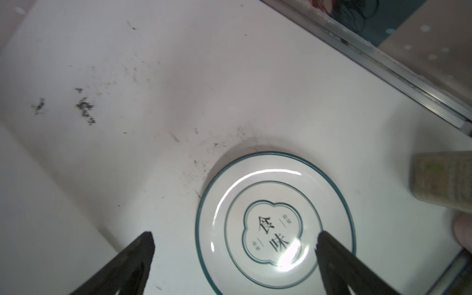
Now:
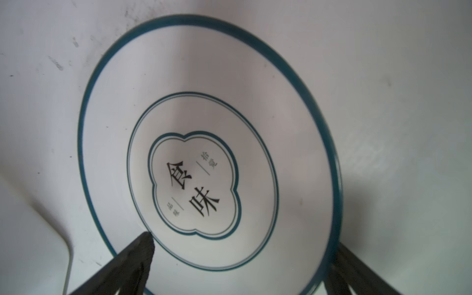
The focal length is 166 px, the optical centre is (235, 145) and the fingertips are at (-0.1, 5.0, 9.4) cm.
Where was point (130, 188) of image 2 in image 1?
[225, 229]
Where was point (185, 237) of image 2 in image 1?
[261, 265]
